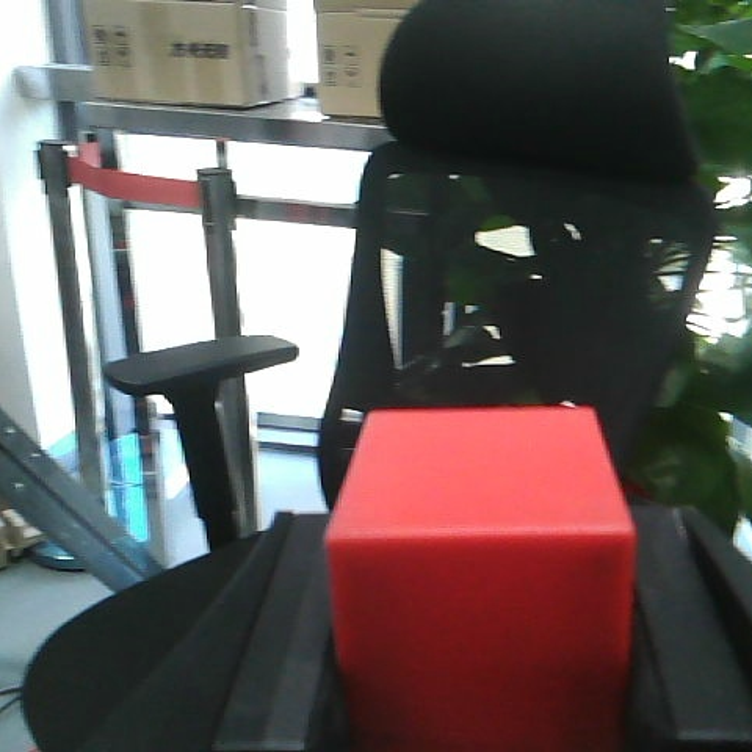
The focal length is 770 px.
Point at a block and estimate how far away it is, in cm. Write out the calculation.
Position in the image: (478, 596)
Endpoints: (329, 578), (633, 578)
Span in pixels = 633 − 329 = 304 px
Physical span ≈ 3.5 cm
Distance from the camera = focal length × physical span ÷ span in pixels = 770 × 3.5 ÷ 304 = 8.9 cm
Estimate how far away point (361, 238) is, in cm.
100.6
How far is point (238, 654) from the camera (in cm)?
8.4
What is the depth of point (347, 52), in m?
1.214
